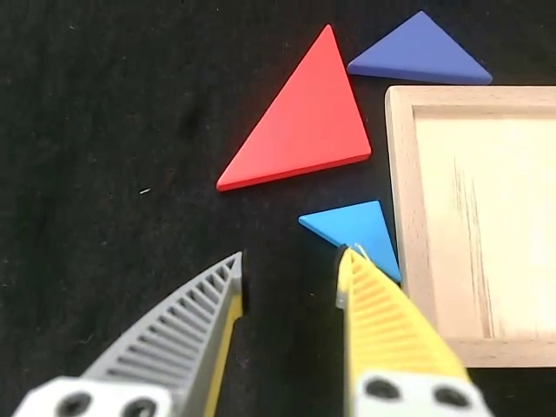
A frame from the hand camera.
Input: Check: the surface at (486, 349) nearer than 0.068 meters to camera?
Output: No.
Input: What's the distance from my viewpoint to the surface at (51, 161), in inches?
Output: 6.8 inches.
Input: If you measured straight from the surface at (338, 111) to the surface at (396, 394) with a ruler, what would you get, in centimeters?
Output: 12.1 centimeters.
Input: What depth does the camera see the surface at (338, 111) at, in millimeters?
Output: 169 millimeters.
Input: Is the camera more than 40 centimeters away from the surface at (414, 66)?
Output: No.
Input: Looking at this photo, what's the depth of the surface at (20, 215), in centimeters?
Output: 16.4 centimeters.
